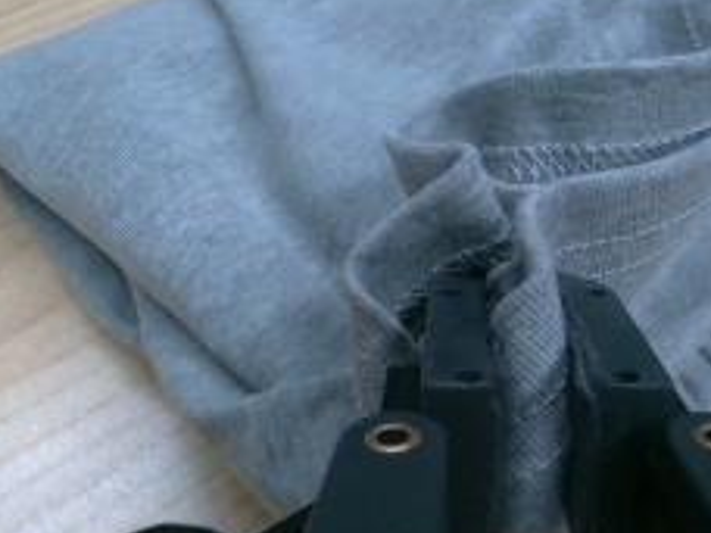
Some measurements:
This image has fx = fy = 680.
dist point (469, 116) to point (173, 176)? Report lengths in millimetres.
Answer: About 65 millimeters apart.
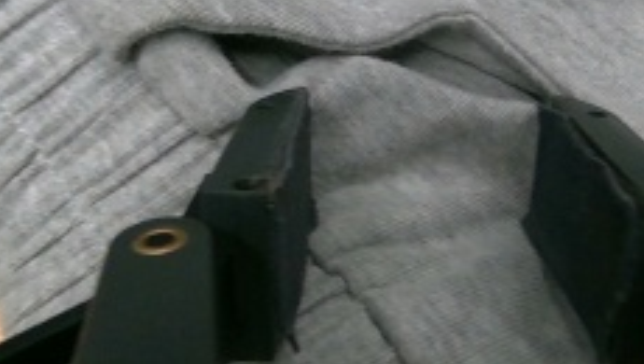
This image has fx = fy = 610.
dist point (175, 256) to point (65, 214)? Report lengths in millimetres.
Answer: About 44 millimeters apart.
